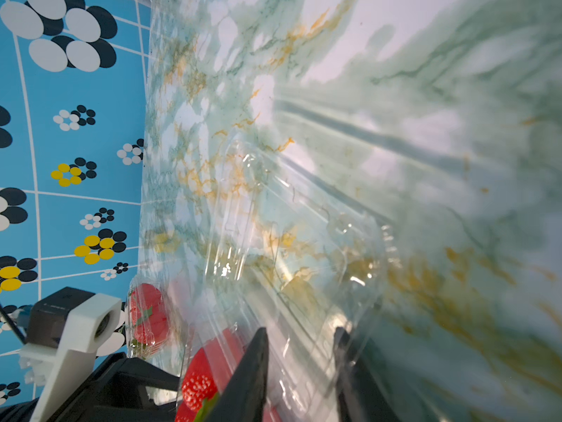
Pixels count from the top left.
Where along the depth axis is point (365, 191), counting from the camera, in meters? 0.082
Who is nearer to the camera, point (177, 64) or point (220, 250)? point (220, 250)
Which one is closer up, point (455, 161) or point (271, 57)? point (455, 161)
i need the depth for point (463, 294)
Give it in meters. 0.060
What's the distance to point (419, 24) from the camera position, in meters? 0.068
